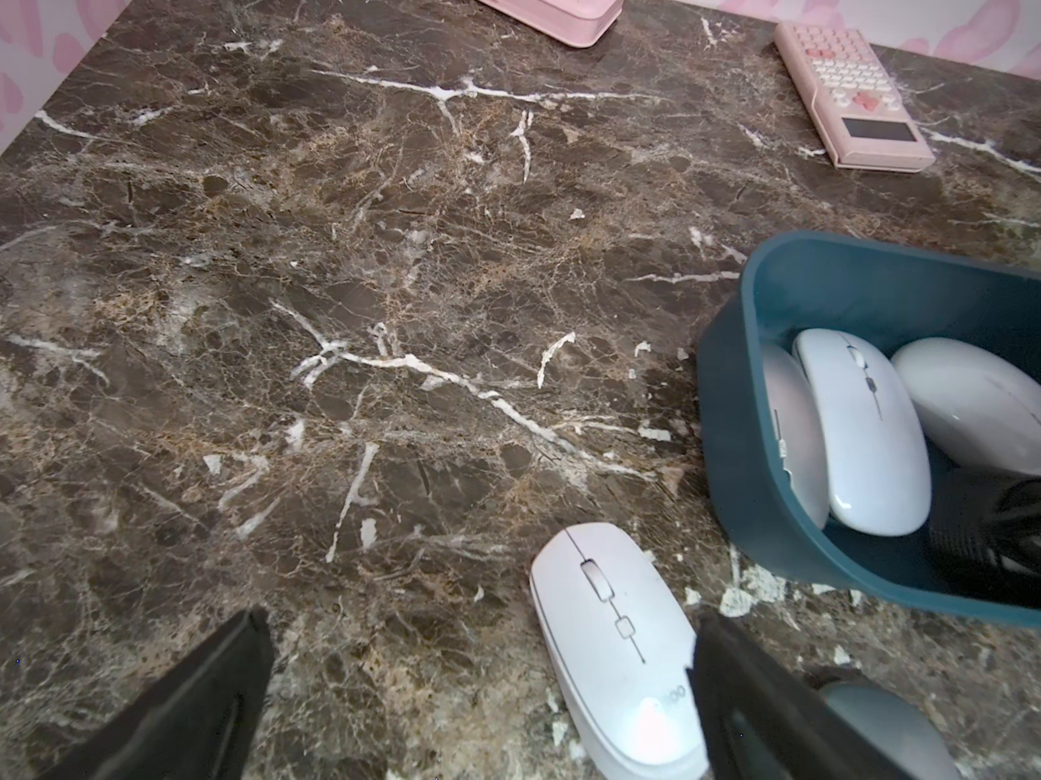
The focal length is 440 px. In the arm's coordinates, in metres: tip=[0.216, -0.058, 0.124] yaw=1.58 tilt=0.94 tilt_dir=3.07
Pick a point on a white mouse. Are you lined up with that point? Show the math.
White mouse: pixel (877, 454)
Where the gripper would land, going straight down: (449, 627)
Error right in the image ≈ 0.210 m
Error up in the image ≈ 0.071 m
Image right, in the arm's axes = (cos(yaw), sin(yaw)) = (cos(1.58), sin(1.58)) = (-0.009, 1.000)
Image up, in the arm's axes = (-sin(yaw), cos(yaw)) = (-1.000, -0.009)
Move = error right × image right + error up × image up = 0.210 × (-0.009, 1.000) + 0.071 × (-1.000, -0.009) = (-0.073, 0.209) m
Goal = tip + move = (0.216, -0.058) + (-0.073, 0.209) = (0.143, 0.151) m
Length of the move = √((-0.073)² + 0.209²) = 0.221 m
Lined up (within 0.02 m)? 0.221 ≥ 0.02, so no
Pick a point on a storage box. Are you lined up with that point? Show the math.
Storage box: pixel (895, 294)
Where the gripper would land, going straight down: (449, 627)
Error right in the image ≈ 0.242 m
Error up in the image ≈ 0.154 m
Image right, in the arm's axes = (cos(yaw), sin(yaw)) = (cos(1.58), sin(1.58)) = (-0.009, 1.000)
Image up, in the arm's axes = (-sin(yaw), cos(yaw)) = (-1.000, -0.009)
Move = error right × image right + error up × image up = 0.242 × (-0.009, 1.000) + 0.154 × (-1.000, -0.009) = (-0.156, 0.241) m
Goal = tip + move = (0.216, -0.058) + (-0.156, 0.241) = (0.060, 0.183) m
Length of the move = √((-0.156)² + 0.241²) = 0.287 m
Lined up (within 0.02 m)? 0.287 ≥ 0.02, so no
